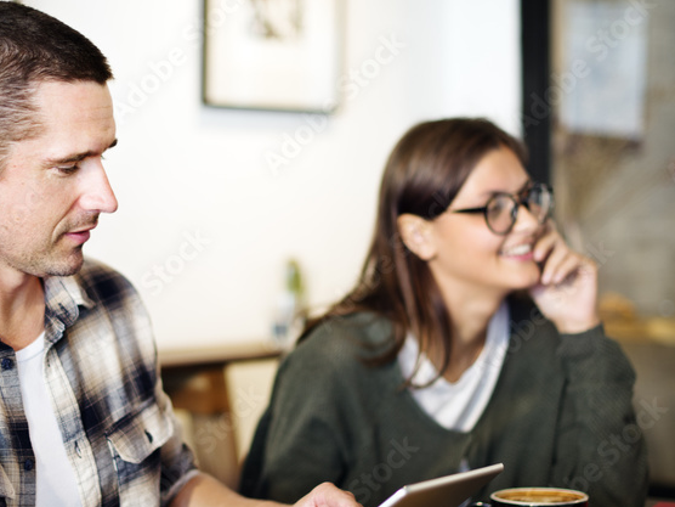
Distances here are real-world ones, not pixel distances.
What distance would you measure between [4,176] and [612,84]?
2.82 metres

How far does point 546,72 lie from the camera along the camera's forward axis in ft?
12.9

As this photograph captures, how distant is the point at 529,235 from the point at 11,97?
1.18 meters

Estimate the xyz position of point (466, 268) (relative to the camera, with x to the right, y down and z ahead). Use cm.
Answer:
(26, 3, 219)

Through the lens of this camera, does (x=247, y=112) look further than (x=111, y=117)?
Yes

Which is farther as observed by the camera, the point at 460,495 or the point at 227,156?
the point at 227,156

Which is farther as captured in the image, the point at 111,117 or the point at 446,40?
the point at 446,40

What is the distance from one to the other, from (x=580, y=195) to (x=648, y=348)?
59 centimetres

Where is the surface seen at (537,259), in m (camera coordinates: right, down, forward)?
(0.41, 0.01, 2.21)

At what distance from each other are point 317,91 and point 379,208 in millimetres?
1445

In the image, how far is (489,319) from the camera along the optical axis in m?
2.25

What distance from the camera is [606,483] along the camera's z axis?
193 cm

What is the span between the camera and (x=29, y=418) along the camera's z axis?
4.66 ft

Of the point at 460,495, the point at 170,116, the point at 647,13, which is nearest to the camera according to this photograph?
the point at 460,495

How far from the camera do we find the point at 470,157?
7.17 ft

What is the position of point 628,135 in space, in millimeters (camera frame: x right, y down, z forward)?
(997, -404, 3738)

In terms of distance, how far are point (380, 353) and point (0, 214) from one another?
34.7 inches

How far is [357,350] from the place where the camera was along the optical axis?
2.04 metres

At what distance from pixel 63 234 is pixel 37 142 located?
13 centimetres

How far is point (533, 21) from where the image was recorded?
396 centimetres

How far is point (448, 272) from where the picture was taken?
7.28 feet

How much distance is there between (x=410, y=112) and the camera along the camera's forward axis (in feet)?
13.2

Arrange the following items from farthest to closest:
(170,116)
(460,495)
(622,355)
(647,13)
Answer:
(647,13)
(170,116)
(622,355)
(460,495)
